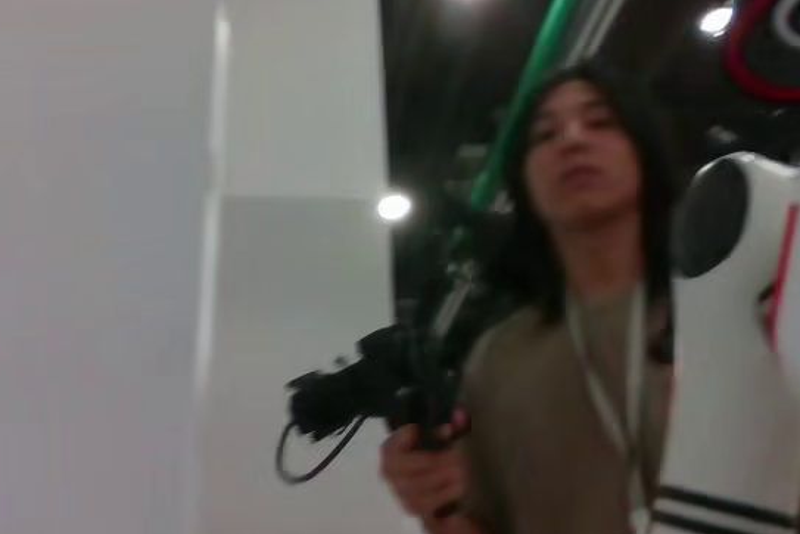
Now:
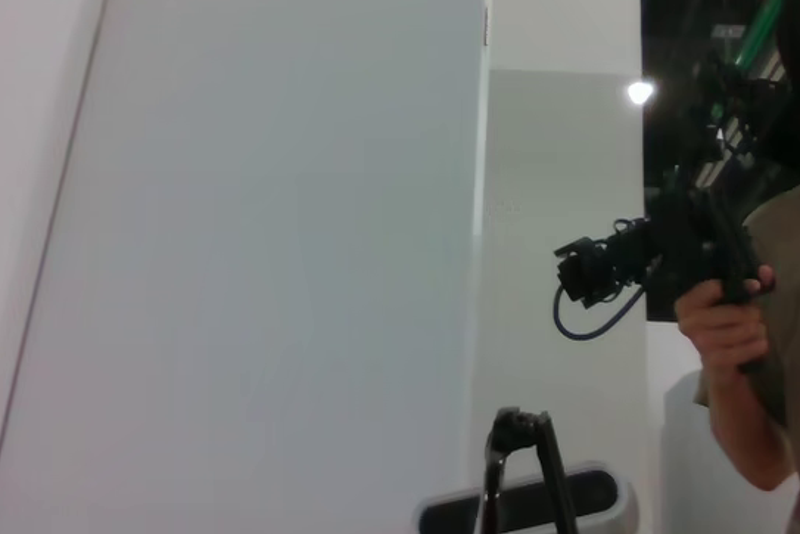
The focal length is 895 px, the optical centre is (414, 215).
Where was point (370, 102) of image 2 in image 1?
[84, 247]
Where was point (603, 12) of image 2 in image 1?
[349, 138]
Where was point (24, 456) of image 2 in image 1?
out of view
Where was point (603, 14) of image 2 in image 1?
[349, 139]
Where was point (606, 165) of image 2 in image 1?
[355, 286]
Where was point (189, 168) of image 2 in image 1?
out of view
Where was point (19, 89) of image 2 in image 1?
out of view
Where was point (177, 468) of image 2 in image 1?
out of view
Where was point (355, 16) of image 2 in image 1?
[70, 157]
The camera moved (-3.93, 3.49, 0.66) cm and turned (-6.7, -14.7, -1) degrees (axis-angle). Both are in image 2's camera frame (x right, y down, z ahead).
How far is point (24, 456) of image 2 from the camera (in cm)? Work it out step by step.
Same point in image 1: out of view, so can't triangulate
Depth ≈ 74.6 cm
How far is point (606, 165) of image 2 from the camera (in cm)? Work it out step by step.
Same point in image 1: (355, 286)
Lens distortion: small
With the camera's turn undone = (355, 286) rotated by (6.7, 14.7, 1) degrees = (587, 182)
Disparity in x = 587 - 606 = -19 px
Pixels from centre = 587 - 414 = 173 px
Depth = (focal length · move right - pixels from centre · move ahead) / disparity = (895 · (-3.93) - 173 · 0.66) / (-19) = (-3517.35 - 114.18) / (-19) = -3631.53 / (-19) = 191.1 cm
